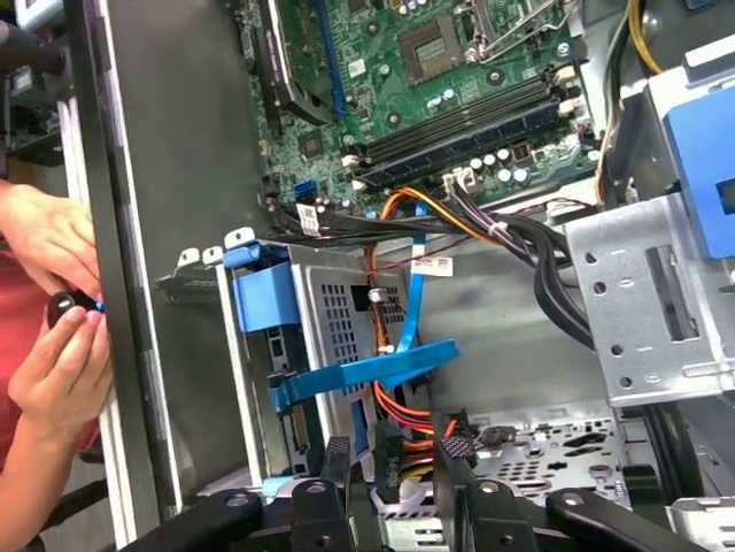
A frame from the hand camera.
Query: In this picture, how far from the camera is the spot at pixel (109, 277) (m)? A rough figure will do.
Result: 0.23 metres
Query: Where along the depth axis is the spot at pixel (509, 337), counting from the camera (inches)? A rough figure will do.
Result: 12 inches
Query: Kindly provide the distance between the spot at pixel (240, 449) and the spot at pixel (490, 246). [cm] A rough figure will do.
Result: 21 centimetres
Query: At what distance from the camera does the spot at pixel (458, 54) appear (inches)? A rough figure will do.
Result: 12 inches
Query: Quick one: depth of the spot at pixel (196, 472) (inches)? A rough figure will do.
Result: 10 inches
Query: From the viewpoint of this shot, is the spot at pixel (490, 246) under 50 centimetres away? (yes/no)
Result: yes
